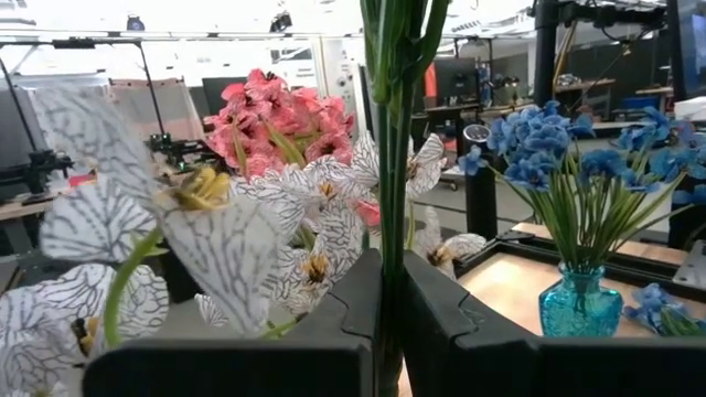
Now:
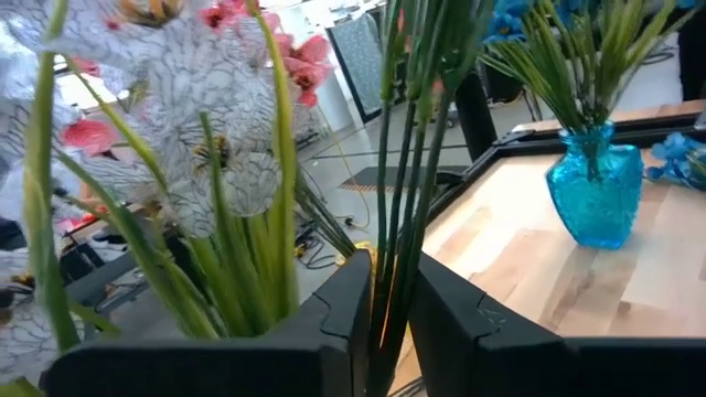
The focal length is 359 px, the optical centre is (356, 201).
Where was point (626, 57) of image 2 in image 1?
[627, 221]
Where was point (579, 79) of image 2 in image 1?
[584, 227]
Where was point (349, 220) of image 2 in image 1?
hidden
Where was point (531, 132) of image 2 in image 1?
[530, 236]
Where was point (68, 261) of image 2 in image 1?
hidden
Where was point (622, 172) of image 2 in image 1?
[603, 314]
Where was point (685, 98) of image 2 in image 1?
[669, 244]
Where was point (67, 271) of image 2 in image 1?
hidden
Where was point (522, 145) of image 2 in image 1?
[520, 246]
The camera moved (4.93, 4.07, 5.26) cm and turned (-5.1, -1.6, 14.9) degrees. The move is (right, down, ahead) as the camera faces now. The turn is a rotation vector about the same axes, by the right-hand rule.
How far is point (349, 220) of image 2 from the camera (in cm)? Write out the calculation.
Match in image 1: hidden, so can't triangulate
Depth by eye ≈ 280.7 cm
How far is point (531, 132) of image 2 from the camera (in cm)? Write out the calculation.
Match in image 1: (530, 236)
Lens distortion: small
With the camera's turn undone = (530, 236) rotated by (5.1, 1.6, -14.9) degrees = (542, 157)
Parallax in y = 157 − 132 = 25 px
Pixels from centre = 157 − 201 = -44 px
Depth = (focal length × move down − pixels from centre × move ahead) / parallax = (359 × 4.07 − (-44) × 5.26) / 25 = (1461.13 − (-231.44)) / 25 = 1692.57 / 25 = 67.7 cm
